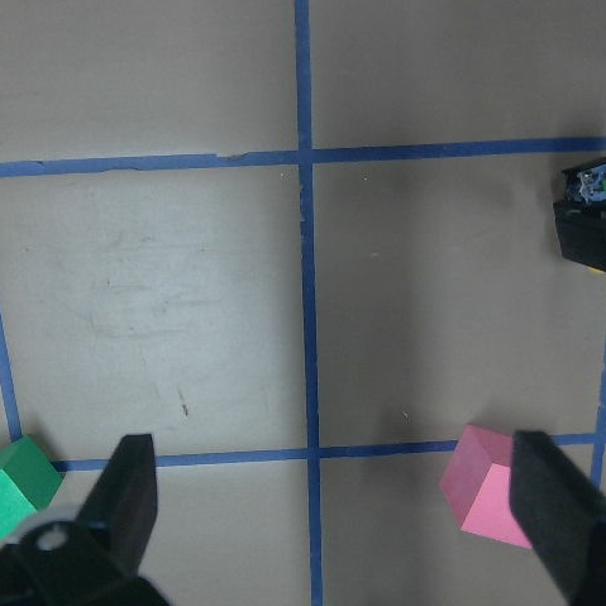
Suppose the green cube seen at <14, 485> is dragged straight away from the pink cube seen at <475, 482>. Which way does it move in the camera's view, right or left? -> Left
Sweeping your eyes left to right across the picture, which one do you see second, the green cube seen at <14, 485> or the pink cube seen at <475, 482>? -> The pink cube
